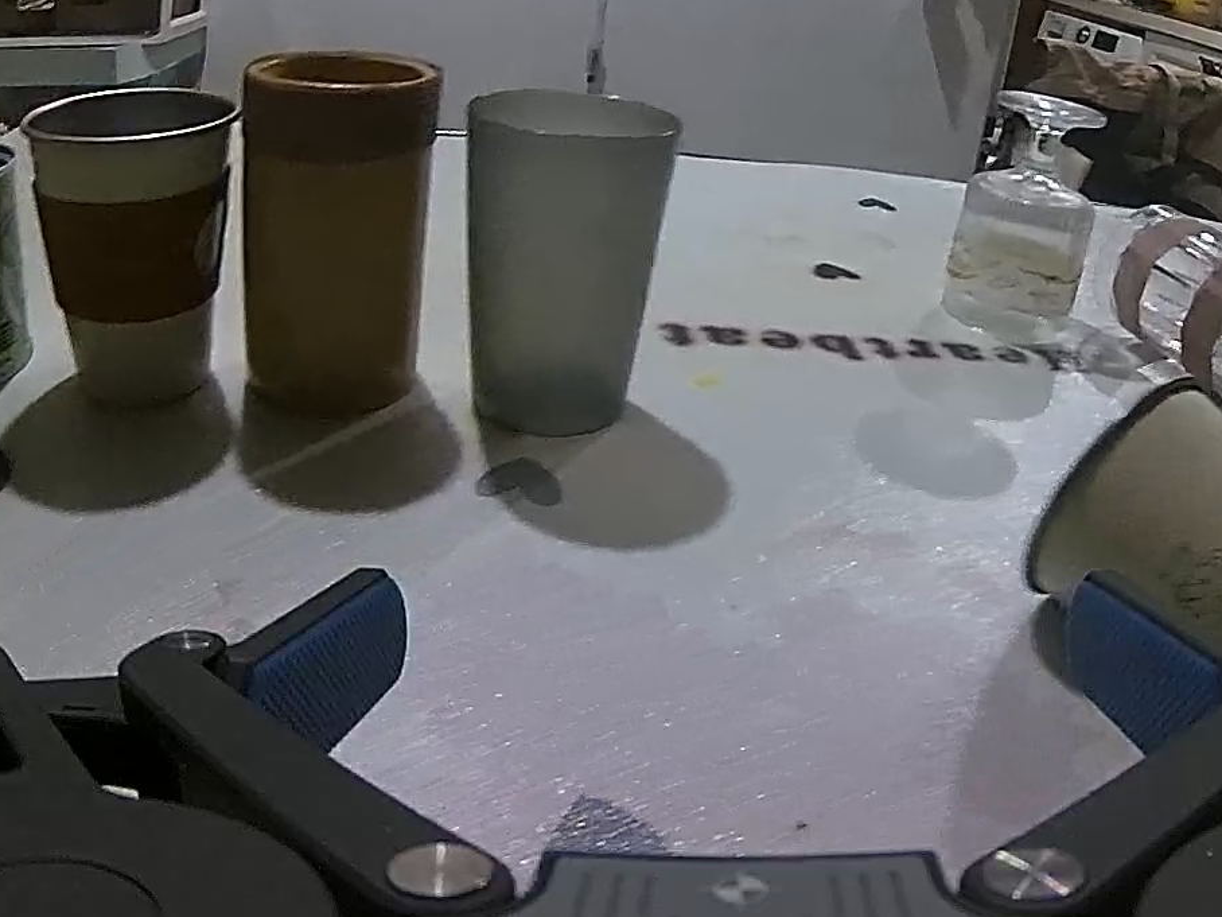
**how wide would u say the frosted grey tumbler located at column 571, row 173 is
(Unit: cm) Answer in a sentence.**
The physical width of the frosted grey tumbler located at column 571, row 173 comes out to 6.3 centimetres.

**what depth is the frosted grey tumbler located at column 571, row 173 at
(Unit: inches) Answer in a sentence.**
The camera is separated from the frosted grey tumbler located at column 571, row 173 by 12.4 inches.

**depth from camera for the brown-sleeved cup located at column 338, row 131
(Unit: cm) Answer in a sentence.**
The brown-sleeved cup located at column 338, row 131 has a depth from the camera of 30.1 centimetres.

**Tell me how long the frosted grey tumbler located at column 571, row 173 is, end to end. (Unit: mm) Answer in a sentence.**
The overall length of the frosted grey tumbler located at column 571, row 173 works out to 126 millimetres.

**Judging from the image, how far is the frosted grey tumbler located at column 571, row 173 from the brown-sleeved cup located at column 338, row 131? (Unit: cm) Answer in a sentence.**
The brown-sleeved cup located at column 338, row 131 lies at a distance from the frosted grey tumbler located at column 571, row 173 of about 7.8 centimetres.

